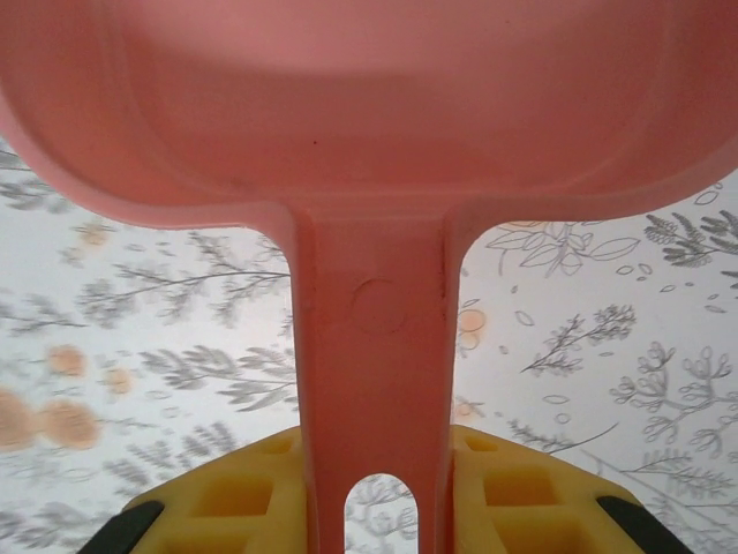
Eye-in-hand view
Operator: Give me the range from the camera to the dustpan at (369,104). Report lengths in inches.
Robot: 3.8 in
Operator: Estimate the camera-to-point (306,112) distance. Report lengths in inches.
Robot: 3.9 in
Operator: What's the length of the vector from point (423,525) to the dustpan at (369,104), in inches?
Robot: 3.2 in
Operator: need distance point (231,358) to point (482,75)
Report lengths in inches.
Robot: 6.9 in
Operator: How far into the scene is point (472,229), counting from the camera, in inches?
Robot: 2.6 in
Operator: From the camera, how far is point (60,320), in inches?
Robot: 8.6 in
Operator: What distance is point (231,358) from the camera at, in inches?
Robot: 8.6 in
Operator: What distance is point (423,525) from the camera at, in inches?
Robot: 2.9 in
